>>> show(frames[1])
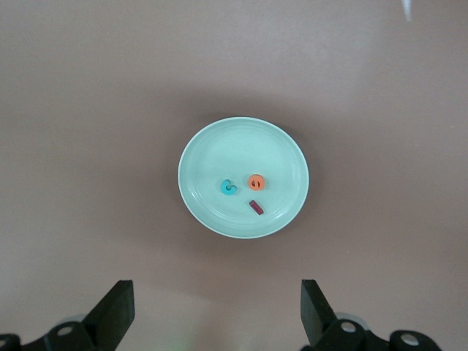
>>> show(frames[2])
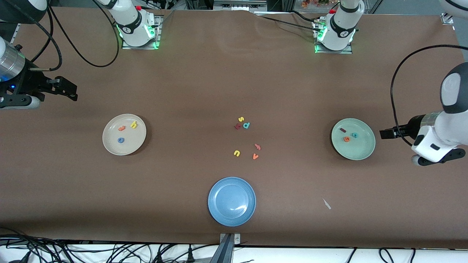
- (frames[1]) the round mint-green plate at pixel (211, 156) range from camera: 0.44 meters
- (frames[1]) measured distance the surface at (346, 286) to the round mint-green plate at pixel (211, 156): 0.34 meters
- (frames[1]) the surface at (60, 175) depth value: 0.48 meters
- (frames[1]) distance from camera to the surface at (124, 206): 0.49 meters
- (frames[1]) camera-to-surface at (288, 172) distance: 0.43 meters
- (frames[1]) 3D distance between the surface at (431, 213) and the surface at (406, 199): 0.05 meters
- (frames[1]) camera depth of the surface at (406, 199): 0.44 meters
